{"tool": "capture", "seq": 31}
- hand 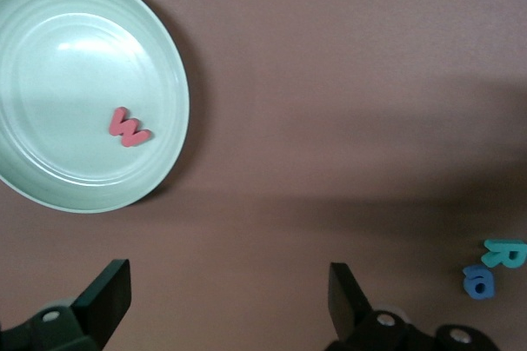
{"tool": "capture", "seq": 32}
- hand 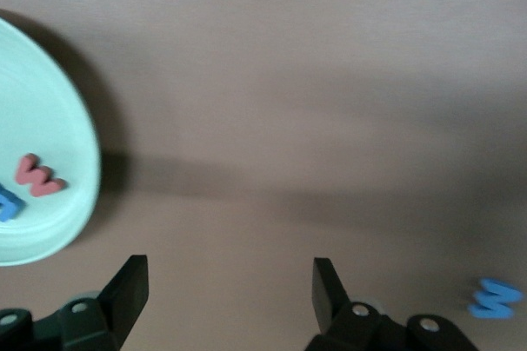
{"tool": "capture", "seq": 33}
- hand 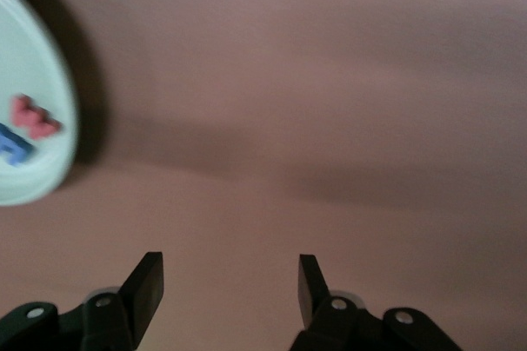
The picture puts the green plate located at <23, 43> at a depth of 9 in.
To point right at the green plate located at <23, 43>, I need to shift 6 in to the left and 5 in up.
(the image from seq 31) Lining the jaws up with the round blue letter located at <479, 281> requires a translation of 9 in to the right and 3 in down.
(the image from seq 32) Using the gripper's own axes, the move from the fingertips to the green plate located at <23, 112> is 6 in to the left, 3 in up and 4 in forward.
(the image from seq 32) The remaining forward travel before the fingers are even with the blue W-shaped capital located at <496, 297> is 5 in.
